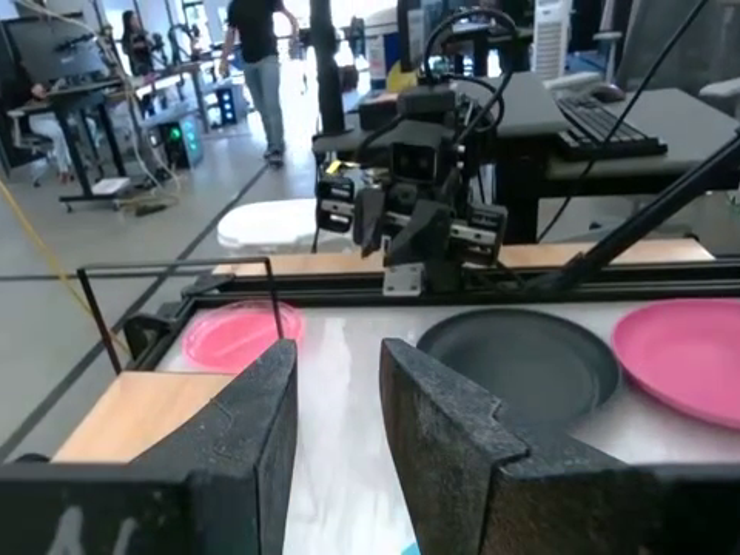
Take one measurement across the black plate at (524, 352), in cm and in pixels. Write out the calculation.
Actual span ≈ 17.9 cm
Edge pixels: (465, 313), (601, 404)
Apparent span = sqrt((601 - 465)^2 + (404 - 313)^2) = 164 px
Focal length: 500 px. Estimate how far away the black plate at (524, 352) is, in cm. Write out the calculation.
Distance from the camera = focal length * actual span / apparent span = 500 * 17.9 / 164 = 54.6 cm
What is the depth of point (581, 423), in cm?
45.3
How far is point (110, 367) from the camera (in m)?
2.139
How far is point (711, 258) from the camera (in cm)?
65.6
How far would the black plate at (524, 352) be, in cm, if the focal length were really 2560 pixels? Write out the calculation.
Distance from the camera = focal length * actual span / apparent span = 2560 * 17.9 / 164 = 279.4 cm
